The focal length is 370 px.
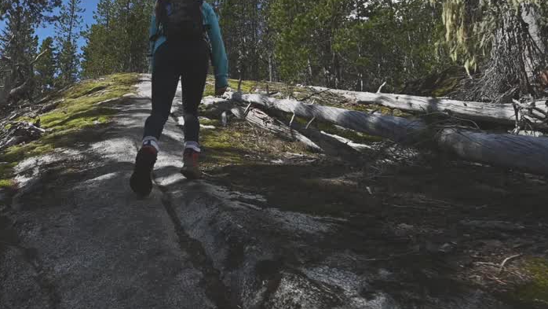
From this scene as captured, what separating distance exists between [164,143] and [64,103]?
666 cm

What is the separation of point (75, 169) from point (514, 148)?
423cm

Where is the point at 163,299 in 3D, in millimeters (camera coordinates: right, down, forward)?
(-590, 745, 1941)

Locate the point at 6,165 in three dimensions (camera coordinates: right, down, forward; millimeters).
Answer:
(-3288, 158, 4010)

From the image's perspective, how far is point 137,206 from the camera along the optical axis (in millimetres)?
3022

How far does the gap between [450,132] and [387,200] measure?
4.77 feet

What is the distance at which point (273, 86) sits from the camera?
1435 centimetres

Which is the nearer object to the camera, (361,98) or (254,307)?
(254,307)

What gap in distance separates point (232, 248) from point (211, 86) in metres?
10.9

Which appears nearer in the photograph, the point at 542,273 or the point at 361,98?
the point at 542,273

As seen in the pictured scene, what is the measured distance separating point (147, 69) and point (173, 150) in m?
39.9

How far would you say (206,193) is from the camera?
3.21m

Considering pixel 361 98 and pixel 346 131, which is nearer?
pixel 346 131

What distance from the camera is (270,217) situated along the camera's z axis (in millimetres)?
2763

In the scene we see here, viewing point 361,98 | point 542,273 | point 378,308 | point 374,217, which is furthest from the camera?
point 361,98

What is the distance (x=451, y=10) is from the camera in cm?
1004

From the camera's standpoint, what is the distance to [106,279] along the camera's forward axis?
6.78ft

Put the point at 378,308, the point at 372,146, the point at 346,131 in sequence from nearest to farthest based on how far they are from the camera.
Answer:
the point at 378,308
the point at 372,146
the point at 346,131

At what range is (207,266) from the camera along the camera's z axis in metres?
2.24

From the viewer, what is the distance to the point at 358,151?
213 inches

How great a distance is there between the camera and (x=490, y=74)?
9254mm

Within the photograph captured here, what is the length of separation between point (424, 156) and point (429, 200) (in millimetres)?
1327

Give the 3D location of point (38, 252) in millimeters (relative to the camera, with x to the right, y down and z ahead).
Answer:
(-1563, 657, 2270)
